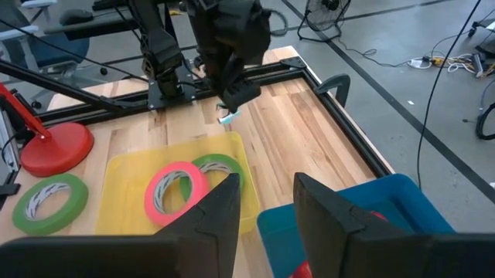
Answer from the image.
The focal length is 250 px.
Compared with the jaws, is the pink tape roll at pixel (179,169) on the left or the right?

Left.

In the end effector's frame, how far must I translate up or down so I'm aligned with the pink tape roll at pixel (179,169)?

15.5 cm down.

